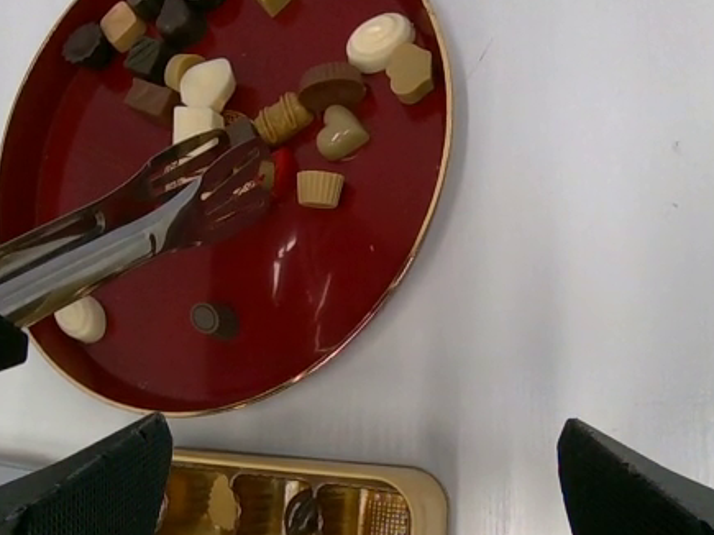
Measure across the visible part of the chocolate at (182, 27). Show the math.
True span ≈ 2.8 cm
Edge pixels: (162, 9), (197, 41)
Span in pixels = √((197 - 162)² + (41 - 9)²) = 47 px
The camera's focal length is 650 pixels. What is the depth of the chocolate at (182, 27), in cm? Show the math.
Distance = focal length · true span / span in pixels = 650 · 2.8 / 47 = 38.7 cm
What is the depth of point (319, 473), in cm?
27.8
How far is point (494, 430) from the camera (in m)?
0.311
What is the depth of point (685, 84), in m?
0.301
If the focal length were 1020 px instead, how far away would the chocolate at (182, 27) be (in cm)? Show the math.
Distance = focal length · true span / span in pixels = 1020 · 2.8 / 47 = 60.8 cm
